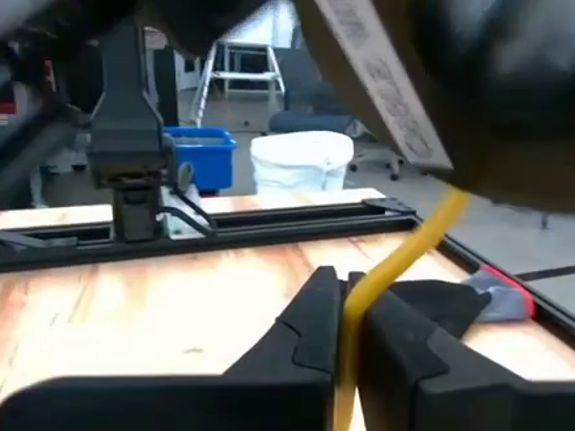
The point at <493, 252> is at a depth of 225.7cm.
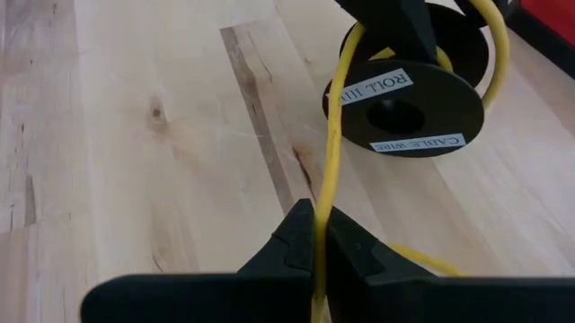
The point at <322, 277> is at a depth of 8.7cm.
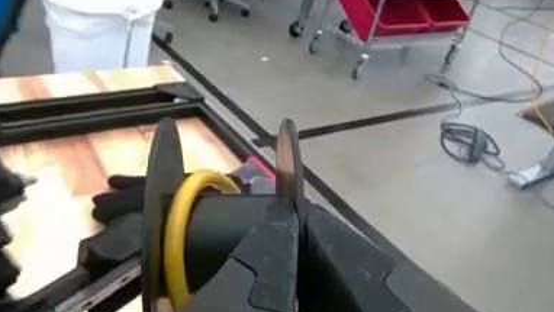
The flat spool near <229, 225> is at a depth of 11.8cm.
